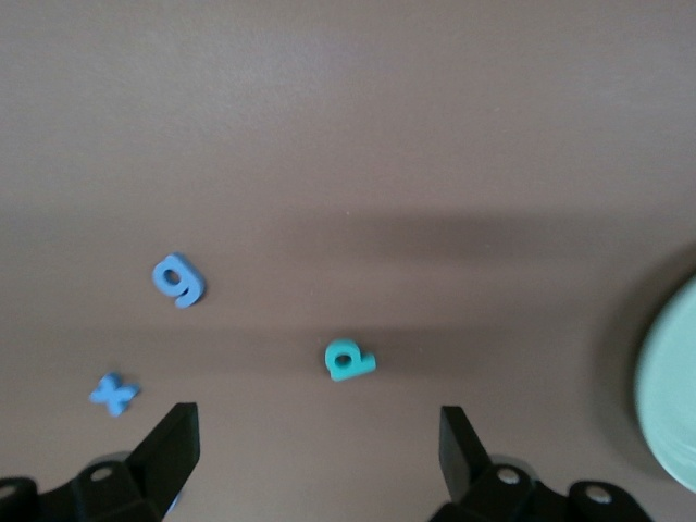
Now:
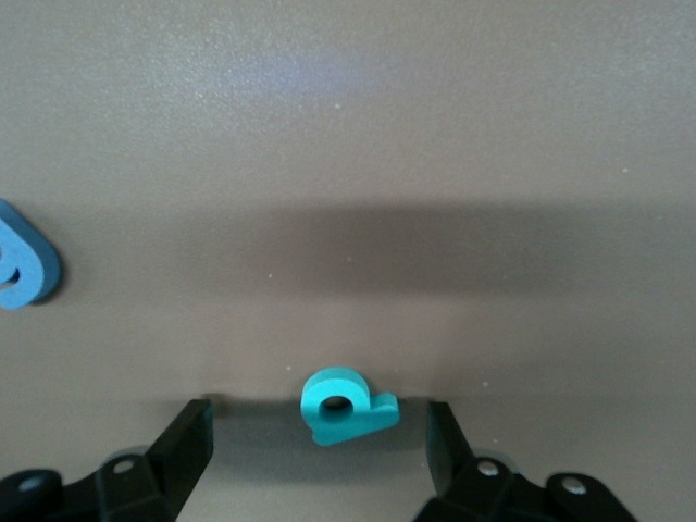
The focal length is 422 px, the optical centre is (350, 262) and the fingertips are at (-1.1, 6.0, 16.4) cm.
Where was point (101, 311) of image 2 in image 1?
[224, 307]
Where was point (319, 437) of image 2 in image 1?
[334, 376]
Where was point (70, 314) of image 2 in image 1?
[208, 309]
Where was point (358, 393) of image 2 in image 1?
[355, 354]
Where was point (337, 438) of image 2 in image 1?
[344, 377]
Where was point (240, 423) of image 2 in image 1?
[290, 368]
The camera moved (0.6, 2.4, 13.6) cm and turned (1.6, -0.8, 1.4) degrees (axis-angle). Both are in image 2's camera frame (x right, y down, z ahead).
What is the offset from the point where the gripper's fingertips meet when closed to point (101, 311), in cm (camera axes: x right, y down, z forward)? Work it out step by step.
Same point in image 1: (224, 307)
Lens distortion: small
Without the rotation = (224, 307) rotated by (-1.6, 0.8, -1.4) degrees = (231, 322)
Disparity in x = 231 - 101 = 130 px
Pixels from centre = 231 - 350 = -119 px
Depth = (focal length · move right - pixels from centre · move ahead) / disparity = (422 · 0.6 - (-119) · 13.6) / 130 = (253.2 - (-1618.4)) / 130 = 1871.6 / 130 = 14.4 cm
Right of the camera = (x - centre x) · depth / focal length = (101 - 350) · 14.4 / 422 = -8.5 cm
Down from the camera = (y - centre y) · depth / focal length = (311 - 262) · 14.4 / 422 = 1.7 cm
From the fingertips = (right, down, depth) - fingertips = (-8.5, 1.7, 14.4) - (-1.1, 6.0, 16.4) = (-7.4, -4.3, -2.0) cm
Between the fingers? no
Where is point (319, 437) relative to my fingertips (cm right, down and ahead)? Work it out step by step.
Same point in image 1: (334, 376)
Lens distortion: small
Without the rotation = (334, 376) rotated by (-1.6, 0.8, -1.4) degrees = (343, 389)
Disparity in y = 389 - 437 = -48 px
Pixels from centre = 389 - 262 = 127 px
Depth = (focal length · move down - pixels from centre · move ahead) / disparity = (422 · 2.4 - 127 · 13.6) / (-48) = (1012.8 - 1727.2) / (-48) = -714.4 / (-48) = 14.9 cm
Right of the camera = (x - centre x) · depth / focal length = (319 - 350) · 14.9 / 422 = -1.1 cm
Down from the camera = (y - centre y) · depth / focal length = (437 - 262) · 14.9 / 422 = 6.2 cm
From the fingertips = (right, down, depth) - fingertips = (-1.1, 6.2, 14.9) - (-1.1, 6.0, 16.4) = (0.0, 0.2, -1.5) cm
Between the fingers? yes
